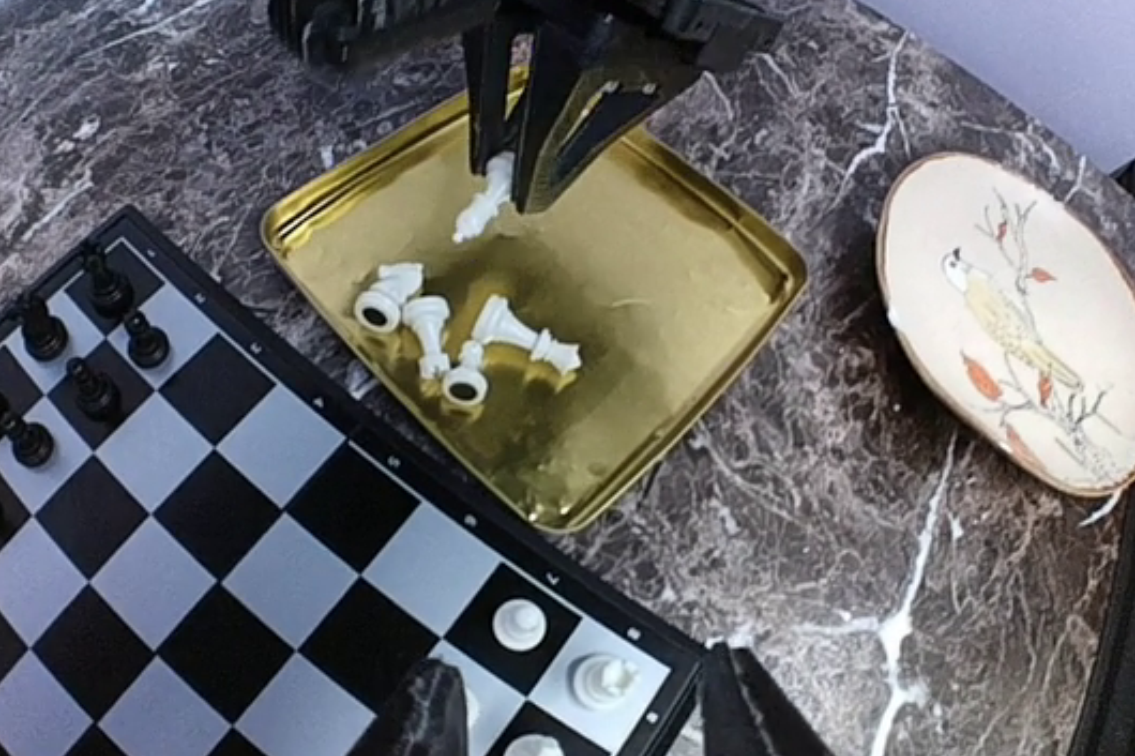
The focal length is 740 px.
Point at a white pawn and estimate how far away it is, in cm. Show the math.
Location: (497, 326)
Opposite edges: (480, 314), (580, 363)
Size in pixels = √((580 - 480)² + (363 - 314)²) = 111 px
True size ≈ 4.1 cm
Depth = focal length · true size / size in pixels = 740 · 4.1 / 111 = 27.3 cm
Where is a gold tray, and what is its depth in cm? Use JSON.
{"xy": [652, 270], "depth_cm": 31.2}
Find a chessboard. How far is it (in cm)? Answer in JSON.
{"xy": [180, 566], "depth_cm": 19.7}
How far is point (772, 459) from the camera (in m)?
0.276
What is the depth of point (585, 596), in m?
0.219
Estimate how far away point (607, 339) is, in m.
0.290
